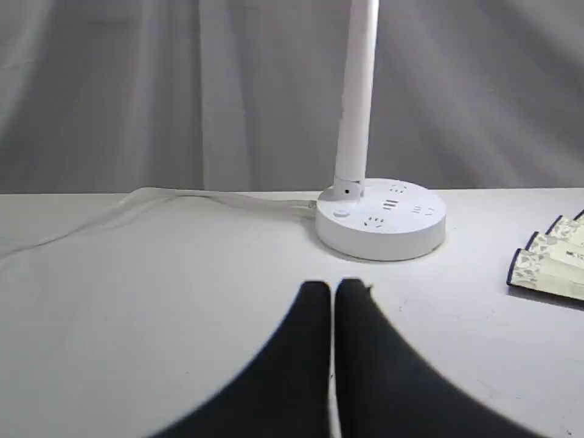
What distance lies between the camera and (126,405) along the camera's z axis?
39.5 centimetres

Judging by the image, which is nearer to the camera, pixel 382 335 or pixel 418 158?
pixel 382 335

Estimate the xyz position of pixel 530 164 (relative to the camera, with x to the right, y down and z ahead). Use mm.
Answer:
(675, -154, 1514)

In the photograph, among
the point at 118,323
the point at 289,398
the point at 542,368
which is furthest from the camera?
the point at 118,323

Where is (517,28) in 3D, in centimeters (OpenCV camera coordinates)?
(58.5, -49.3, 137.4)

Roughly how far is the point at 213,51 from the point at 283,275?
3.119 feet

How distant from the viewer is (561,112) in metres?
1.45

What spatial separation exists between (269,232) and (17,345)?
26.0cm

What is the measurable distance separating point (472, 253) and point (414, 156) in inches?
37.95

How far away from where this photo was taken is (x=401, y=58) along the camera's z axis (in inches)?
55.44

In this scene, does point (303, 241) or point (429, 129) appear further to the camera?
point (429, 129)

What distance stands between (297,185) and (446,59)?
518mm

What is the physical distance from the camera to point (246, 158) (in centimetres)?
144.2

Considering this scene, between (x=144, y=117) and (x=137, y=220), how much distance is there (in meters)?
0.82

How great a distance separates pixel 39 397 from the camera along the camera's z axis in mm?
406

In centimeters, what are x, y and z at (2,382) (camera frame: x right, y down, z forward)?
(-20.9, 11.7, 42.0)

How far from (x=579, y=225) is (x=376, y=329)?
1.944ft

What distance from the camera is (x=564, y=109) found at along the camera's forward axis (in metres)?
1.45

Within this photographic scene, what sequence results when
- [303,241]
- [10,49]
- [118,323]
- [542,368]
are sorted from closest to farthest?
[542,368], [118,323], [303,241], [10,49]

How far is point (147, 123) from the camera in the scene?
1.41 metres

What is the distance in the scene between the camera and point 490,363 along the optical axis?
0.42 m

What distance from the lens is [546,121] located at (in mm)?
1465

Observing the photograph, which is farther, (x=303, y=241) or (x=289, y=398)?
(x=303, y=241)
